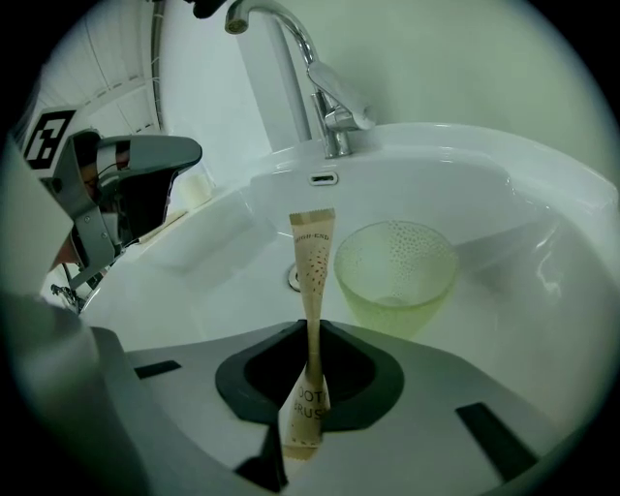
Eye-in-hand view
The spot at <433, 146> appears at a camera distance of 0.151m.
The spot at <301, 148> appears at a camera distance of 0.298m.
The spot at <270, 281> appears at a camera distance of 0.256m.
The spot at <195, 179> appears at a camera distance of 0.350m.
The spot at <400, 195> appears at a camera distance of 0.171m.
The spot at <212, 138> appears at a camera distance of 0.591m.
